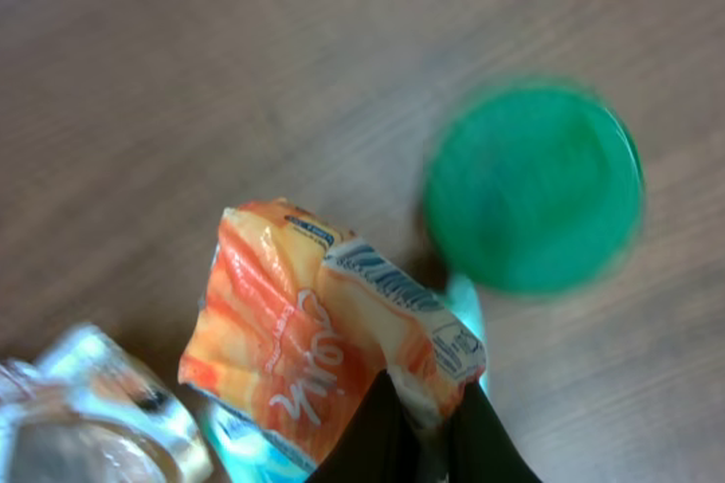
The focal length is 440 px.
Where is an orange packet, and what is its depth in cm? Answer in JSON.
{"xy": [317, 315], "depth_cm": 10.0}
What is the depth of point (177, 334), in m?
0.208
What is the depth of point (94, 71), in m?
0.207
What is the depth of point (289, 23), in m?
0.209
